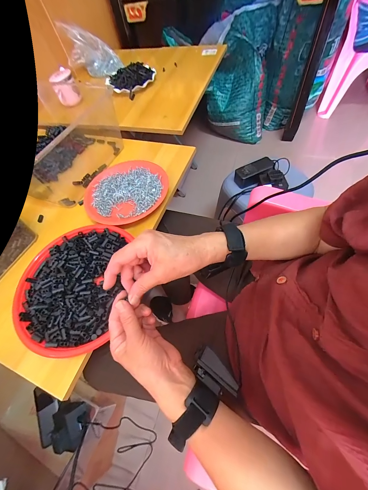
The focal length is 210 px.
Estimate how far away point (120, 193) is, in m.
0.471
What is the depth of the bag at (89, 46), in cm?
81.4
